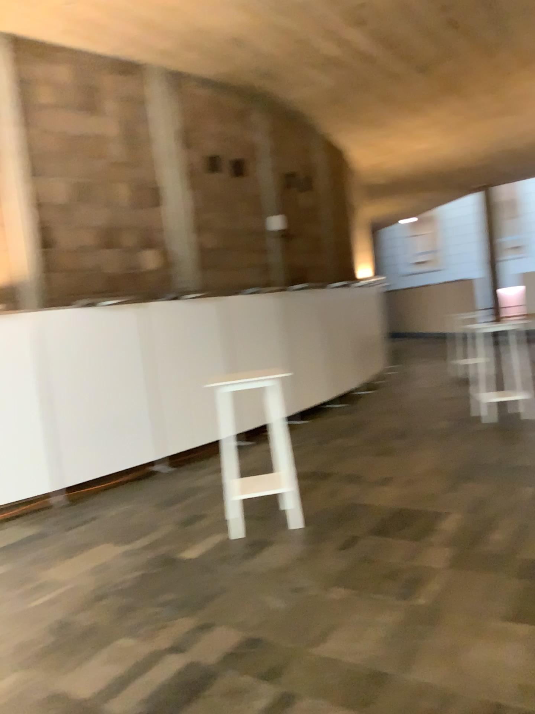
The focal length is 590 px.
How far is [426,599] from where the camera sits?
312 cm

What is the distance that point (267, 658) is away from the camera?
2766 mm

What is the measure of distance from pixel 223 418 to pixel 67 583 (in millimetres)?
1487

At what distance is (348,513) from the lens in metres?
4.48

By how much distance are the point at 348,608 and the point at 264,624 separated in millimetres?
453

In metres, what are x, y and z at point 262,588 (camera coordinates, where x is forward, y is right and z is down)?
(3.46, -0.03, 1.41)

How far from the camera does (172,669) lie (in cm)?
278

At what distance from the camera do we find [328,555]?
3.81m

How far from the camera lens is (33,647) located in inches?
123

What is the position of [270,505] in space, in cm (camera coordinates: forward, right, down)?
(491, 3, 130)

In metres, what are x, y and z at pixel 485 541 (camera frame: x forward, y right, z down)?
(3.76, 1.39, 1.22)

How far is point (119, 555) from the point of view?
4230 mm

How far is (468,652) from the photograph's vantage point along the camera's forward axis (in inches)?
104

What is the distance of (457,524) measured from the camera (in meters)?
4.05
